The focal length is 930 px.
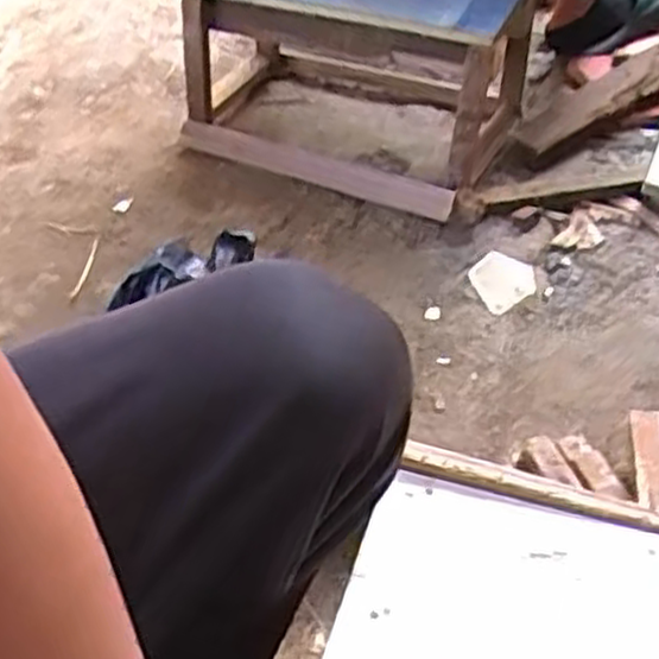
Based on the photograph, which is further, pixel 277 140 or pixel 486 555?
pixel 277 140

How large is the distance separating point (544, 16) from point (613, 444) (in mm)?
1048

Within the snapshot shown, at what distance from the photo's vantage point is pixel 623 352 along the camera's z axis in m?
1.09

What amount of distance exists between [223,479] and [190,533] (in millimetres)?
28

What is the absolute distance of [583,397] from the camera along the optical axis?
102.1 centimetres

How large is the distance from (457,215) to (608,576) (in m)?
0.80

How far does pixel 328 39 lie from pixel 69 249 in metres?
0.45

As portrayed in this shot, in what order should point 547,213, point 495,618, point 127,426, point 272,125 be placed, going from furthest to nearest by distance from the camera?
point 272,125, point 547,213, point 495,618, point 127,426

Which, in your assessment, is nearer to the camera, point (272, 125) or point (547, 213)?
point (547, 213)

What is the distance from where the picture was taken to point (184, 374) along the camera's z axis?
1.241 ft

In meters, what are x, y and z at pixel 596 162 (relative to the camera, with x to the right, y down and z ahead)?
(0.373, -0.234, 1.338)

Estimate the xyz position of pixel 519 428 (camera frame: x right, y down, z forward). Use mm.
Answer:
(200, 104, 992)

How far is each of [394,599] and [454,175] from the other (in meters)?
0.88

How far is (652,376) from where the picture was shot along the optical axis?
41.69 inches

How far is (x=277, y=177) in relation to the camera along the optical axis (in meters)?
1.35

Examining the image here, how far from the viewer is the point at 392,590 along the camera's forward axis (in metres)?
0.51

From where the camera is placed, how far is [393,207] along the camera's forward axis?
4.191 ft

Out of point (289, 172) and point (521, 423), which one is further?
point (289, 172)

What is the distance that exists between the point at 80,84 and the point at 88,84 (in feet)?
0.06

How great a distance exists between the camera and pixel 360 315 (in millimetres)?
389

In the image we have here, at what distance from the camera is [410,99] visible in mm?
1473

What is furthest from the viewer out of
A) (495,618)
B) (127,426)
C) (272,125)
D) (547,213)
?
(272,125)

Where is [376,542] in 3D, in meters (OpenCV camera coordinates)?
(0.027, 0.121, 0.530)
